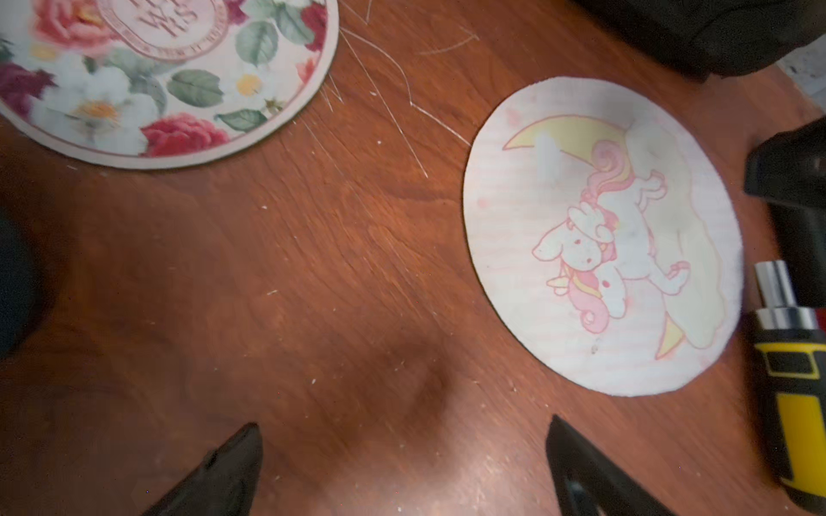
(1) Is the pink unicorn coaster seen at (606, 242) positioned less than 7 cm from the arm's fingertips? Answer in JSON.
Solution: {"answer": false}
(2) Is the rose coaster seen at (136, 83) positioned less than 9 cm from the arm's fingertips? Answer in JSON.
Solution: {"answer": false}
